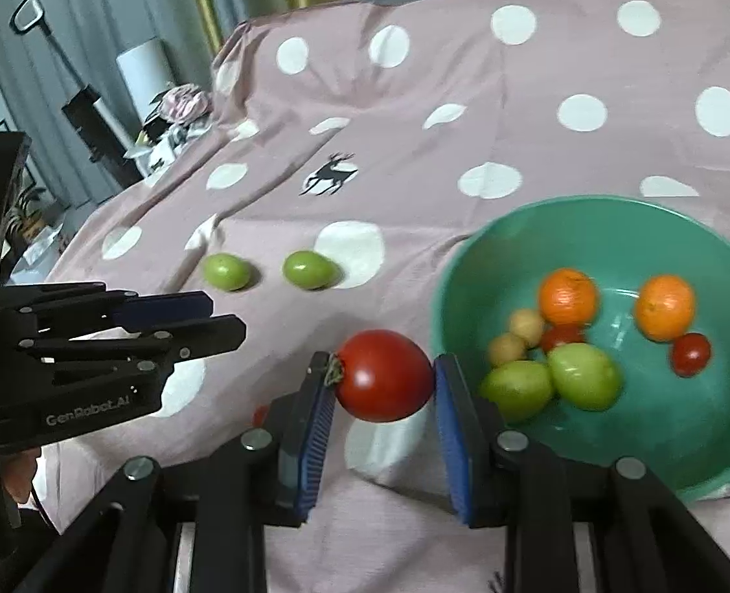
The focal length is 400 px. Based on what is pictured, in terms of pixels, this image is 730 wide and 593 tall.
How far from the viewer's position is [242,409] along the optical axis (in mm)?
276

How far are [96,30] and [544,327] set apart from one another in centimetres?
182.5

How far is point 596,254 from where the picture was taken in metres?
0.250

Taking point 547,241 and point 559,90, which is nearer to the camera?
point 547,241

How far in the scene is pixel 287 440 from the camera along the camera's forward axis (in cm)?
8.2

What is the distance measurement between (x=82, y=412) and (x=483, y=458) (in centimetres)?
12.3

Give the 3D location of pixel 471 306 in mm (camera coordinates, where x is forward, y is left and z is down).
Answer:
(240, -65, 7)

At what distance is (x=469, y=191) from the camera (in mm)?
397

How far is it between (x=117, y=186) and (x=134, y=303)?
1930 millimetres

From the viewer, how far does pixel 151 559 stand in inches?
2.03

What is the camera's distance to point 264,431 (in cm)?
8.4

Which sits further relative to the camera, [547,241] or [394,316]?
[394,316]

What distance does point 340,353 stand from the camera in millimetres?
116

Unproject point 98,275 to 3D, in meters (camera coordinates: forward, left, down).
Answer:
(0.457, 0.367, -0.021)

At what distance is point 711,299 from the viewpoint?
18.8cm

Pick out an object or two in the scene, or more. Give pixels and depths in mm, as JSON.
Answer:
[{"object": "round teal plastic bowl", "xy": [708, 425], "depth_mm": 165}, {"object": "large red tomato", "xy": [385, 376], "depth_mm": 107}]

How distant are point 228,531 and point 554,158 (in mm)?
466

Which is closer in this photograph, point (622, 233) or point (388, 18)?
point (622, 233)
